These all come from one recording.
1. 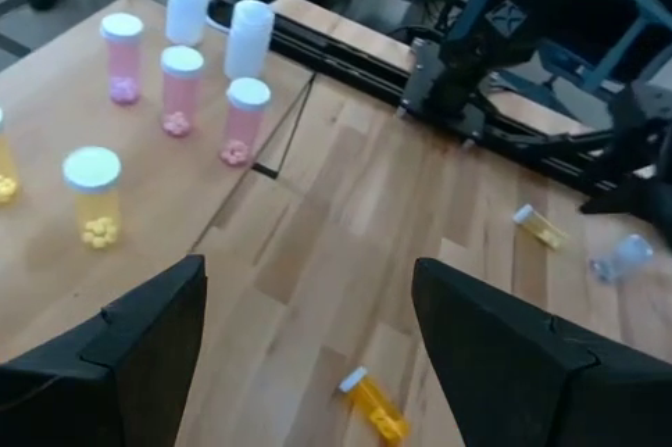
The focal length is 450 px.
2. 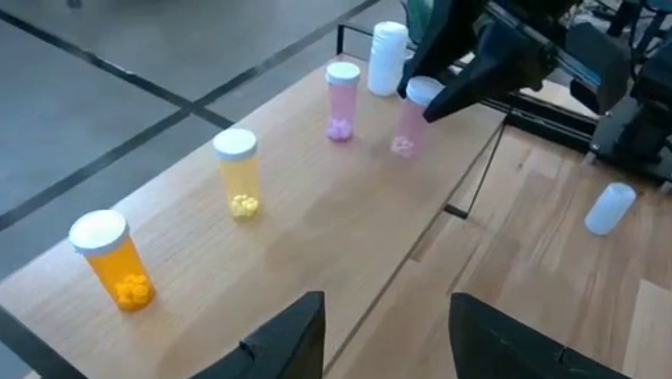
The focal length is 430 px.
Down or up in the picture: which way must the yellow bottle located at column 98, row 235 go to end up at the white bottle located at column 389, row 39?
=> up
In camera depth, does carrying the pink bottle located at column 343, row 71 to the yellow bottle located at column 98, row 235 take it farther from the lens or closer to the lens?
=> closer
